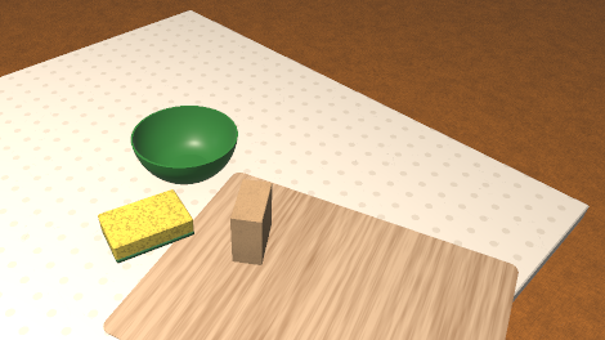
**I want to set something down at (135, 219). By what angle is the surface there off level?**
0 degrees

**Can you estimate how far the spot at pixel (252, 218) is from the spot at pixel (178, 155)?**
26 centimeters

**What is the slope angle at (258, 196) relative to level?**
0 degrees

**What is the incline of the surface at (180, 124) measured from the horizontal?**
65 degrees

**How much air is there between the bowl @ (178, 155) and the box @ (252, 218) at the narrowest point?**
7 centimeters

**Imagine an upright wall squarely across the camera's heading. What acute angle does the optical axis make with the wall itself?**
51 degrees

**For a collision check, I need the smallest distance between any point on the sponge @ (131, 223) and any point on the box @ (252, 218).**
6 centimeters

